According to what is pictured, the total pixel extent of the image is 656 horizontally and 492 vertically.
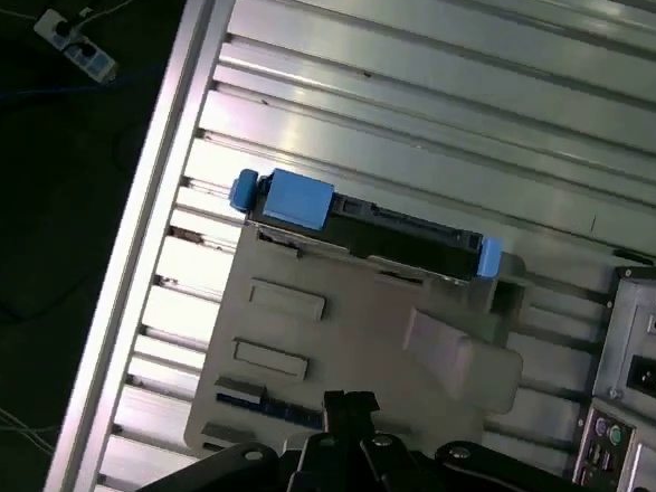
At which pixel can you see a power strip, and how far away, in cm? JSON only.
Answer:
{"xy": [75, 41], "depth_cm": 114.0}

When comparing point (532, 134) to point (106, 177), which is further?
point (106, 177)

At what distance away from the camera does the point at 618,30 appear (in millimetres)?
357

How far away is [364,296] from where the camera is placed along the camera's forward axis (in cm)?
33.7

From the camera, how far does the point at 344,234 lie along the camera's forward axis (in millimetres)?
191

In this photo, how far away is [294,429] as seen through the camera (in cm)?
33.0

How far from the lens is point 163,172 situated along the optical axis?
35.2 centimetres

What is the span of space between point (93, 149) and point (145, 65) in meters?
0.267

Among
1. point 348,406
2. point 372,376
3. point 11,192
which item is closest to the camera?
point 348,406

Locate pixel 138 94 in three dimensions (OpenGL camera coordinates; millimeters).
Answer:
(-512, 408, -1173)

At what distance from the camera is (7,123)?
1.149 meters

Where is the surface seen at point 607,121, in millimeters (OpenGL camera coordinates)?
(223, 100, -355)

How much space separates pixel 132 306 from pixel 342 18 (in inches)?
11.17

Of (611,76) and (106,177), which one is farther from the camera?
(106,177)

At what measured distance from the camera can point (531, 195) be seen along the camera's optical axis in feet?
1.153

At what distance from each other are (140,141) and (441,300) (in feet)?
3.505

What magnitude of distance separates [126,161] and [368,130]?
1.002 m

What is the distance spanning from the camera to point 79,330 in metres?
1.161

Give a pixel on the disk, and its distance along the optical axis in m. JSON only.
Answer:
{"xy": [398, 238], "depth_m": 0.192}

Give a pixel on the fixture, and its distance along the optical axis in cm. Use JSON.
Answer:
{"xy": [342, 338], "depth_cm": 33.6}
